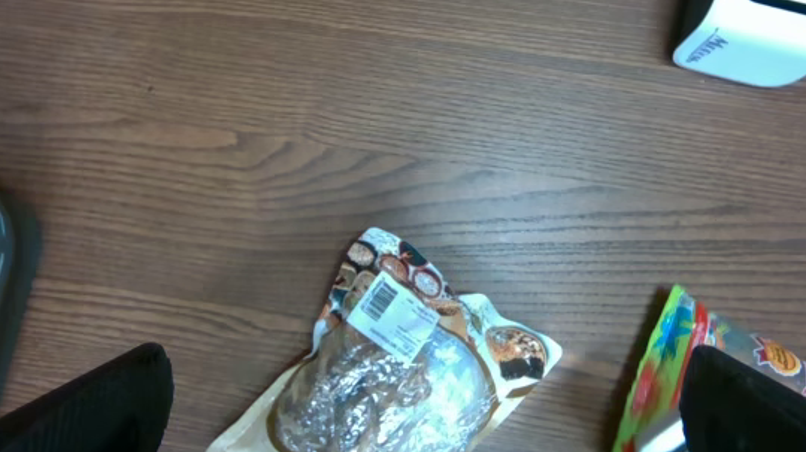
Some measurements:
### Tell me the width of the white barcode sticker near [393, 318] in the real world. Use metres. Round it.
roughly 0.05 metres

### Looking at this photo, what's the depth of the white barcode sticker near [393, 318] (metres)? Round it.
0.31 metres or so.

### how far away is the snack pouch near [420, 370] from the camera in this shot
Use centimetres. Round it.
It's roughly 30 centimetres from the lens.

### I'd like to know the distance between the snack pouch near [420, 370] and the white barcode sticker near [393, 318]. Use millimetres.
Somewhere around 36 millimetres.

